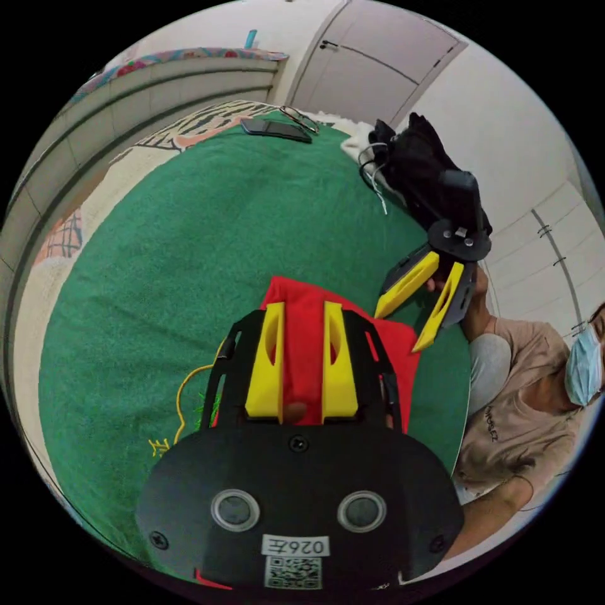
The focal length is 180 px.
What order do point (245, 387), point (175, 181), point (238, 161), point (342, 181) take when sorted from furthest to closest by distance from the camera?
point (342, 181) > point (238, 161) > point (175, 181) > point (245, 387)

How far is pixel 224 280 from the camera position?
175 millimetres

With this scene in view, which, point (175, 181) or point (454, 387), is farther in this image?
point (454, 387)

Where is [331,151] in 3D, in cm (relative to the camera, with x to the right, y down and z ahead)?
(7.0, -40.4, 35.1)

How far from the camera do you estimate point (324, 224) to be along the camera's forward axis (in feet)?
0.82

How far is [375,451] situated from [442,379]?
0.31 metres

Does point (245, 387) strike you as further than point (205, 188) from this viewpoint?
No

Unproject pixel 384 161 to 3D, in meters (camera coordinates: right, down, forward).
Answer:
(0.185, -0.337, 0.302)

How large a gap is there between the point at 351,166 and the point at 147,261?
468 millimetres

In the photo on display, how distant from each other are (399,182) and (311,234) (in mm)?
306

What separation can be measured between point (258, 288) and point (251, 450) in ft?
0.53

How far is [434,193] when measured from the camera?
295mm

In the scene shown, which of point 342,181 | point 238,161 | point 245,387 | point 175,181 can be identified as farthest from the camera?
point 342,181

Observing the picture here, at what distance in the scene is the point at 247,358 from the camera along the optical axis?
82 mm

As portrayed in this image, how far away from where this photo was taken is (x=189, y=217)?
0.575ft

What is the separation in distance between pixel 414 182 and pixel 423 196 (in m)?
0.04

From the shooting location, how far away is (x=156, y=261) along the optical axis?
14.8 centimetres

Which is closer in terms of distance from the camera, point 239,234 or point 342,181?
point 239,234

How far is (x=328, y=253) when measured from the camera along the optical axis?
0.766ft

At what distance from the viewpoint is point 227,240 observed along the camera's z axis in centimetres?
18.8

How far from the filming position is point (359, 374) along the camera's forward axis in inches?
2.98

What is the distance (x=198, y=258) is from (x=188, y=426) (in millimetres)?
171

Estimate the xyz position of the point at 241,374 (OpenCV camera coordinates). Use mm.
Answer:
(-29, 30, 74)
